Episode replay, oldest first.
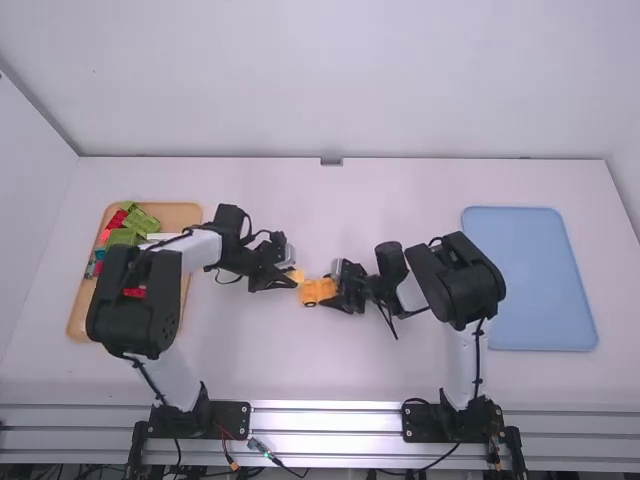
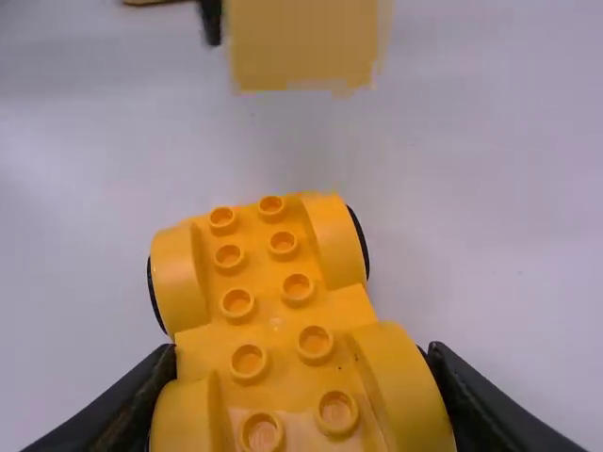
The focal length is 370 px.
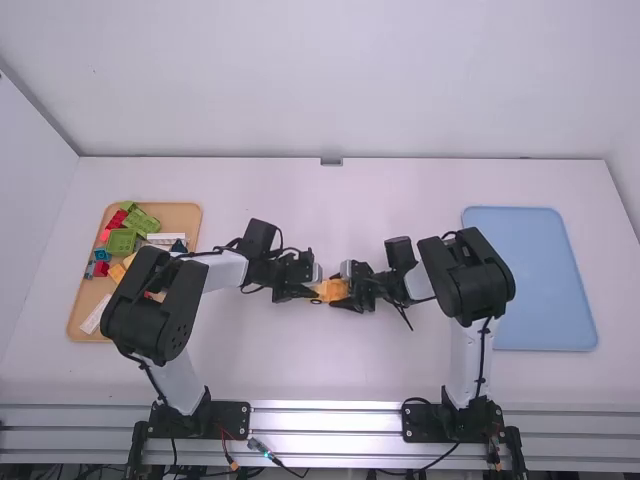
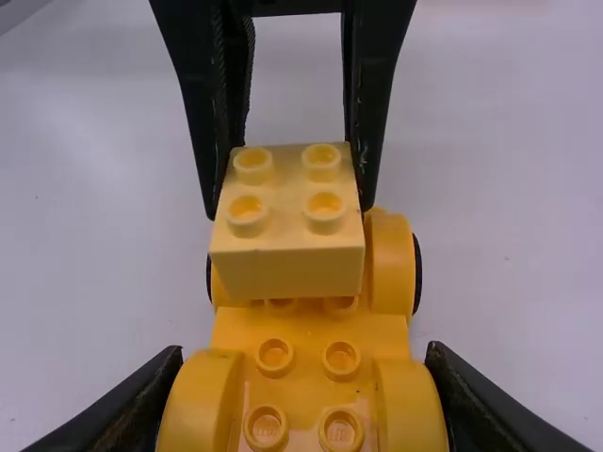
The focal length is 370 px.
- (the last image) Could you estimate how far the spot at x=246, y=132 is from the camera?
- 19.7 cm
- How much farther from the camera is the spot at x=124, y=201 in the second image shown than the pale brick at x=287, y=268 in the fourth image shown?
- 7.4 cm
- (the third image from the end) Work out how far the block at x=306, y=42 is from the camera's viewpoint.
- 7.7 cm
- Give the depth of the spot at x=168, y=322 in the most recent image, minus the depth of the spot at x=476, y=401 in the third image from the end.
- 5.7 cm
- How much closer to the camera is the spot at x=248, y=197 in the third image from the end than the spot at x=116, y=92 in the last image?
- 7.6 cm
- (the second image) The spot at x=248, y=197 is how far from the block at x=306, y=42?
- 8.6 cm
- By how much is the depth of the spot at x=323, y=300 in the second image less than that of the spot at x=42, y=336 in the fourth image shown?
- 2.4 cm
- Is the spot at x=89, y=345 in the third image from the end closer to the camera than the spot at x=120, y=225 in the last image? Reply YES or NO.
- YES
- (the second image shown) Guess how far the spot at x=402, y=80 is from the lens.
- 21.0 cm
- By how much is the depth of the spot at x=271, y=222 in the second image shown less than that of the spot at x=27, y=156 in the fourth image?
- 7.6 cm
